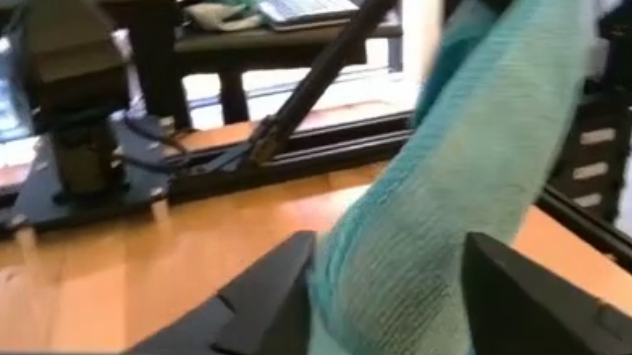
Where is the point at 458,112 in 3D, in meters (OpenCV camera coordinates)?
(0.036, -0.016, 0.130)

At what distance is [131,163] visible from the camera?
1.618 ft

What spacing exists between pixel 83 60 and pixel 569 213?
1.323 ft

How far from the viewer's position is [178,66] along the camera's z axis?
79.5cm

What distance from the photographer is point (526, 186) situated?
140 mm

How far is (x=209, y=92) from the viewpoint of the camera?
0.823 m

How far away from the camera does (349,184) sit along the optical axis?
49.2 centimetres

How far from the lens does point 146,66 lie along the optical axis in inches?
31.20

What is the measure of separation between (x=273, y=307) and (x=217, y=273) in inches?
12.95

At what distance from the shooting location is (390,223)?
0.120 m

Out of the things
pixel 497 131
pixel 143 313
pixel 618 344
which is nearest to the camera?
pixel 618 344

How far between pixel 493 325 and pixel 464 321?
44mm

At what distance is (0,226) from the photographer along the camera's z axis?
446 mm

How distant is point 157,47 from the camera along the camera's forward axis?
30.88 inches

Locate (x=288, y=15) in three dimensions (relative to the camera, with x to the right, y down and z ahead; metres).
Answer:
(-0.041, -0.244, 0.782)

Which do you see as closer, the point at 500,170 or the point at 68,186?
the point at 500,170

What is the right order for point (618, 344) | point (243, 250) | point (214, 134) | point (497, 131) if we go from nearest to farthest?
point (618, 344)
point (497, 131)
point (243, 250)
point (214, 134)

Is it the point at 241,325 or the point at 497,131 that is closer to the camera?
the point at 241,325

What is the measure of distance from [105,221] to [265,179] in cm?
14.5

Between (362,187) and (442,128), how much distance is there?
0.357 metres

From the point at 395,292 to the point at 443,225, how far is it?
2.1 centimetres

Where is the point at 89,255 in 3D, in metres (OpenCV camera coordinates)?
(-0.178, 0.062, 0.421)

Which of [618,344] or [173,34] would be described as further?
[173,34]
